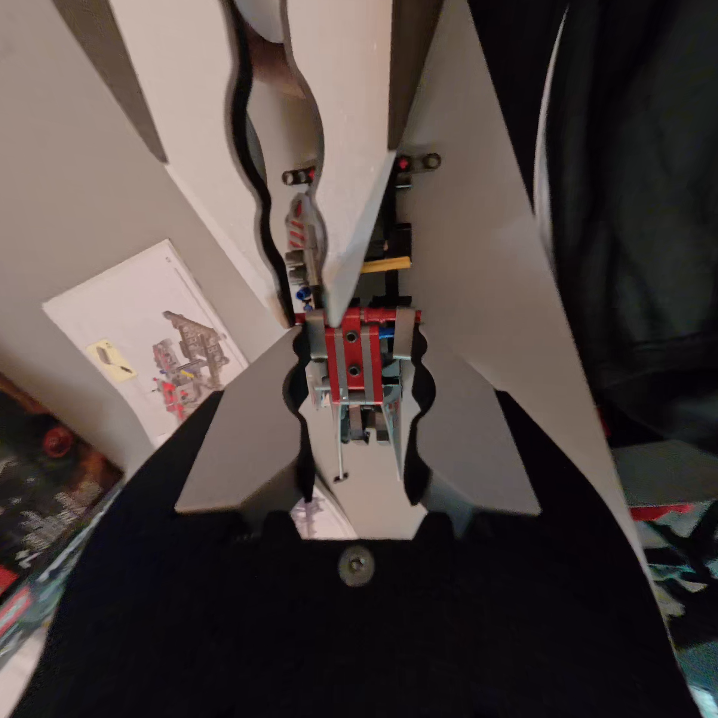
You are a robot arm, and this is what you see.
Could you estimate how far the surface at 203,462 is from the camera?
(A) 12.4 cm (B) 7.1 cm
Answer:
B
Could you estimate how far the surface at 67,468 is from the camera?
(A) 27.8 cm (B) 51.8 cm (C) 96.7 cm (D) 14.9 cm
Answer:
A
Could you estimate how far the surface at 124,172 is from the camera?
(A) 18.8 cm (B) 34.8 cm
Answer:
A
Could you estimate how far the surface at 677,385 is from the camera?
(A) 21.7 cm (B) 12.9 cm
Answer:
A
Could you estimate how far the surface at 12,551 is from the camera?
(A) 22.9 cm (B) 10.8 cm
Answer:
A
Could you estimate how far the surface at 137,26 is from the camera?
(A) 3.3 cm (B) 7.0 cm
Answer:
B
